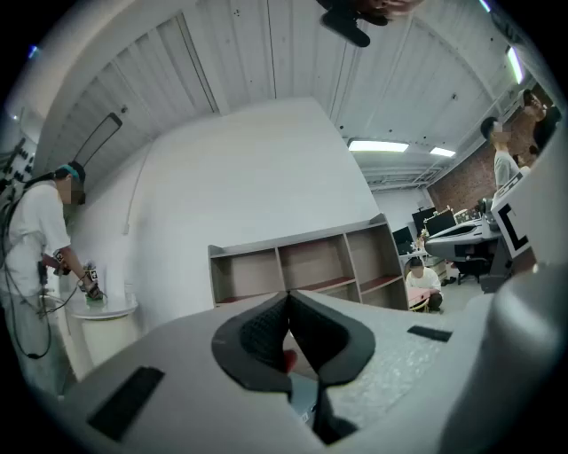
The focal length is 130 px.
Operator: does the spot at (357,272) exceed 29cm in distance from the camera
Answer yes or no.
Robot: Yes
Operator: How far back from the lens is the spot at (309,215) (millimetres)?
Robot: 740
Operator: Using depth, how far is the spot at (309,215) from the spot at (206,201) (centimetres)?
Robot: 65.2
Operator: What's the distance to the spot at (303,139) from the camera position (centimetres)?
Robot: 92.4
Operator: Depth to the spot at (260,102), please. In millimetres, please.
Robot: 1124
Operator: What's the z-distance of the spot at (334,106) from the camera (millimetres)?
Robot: 1354
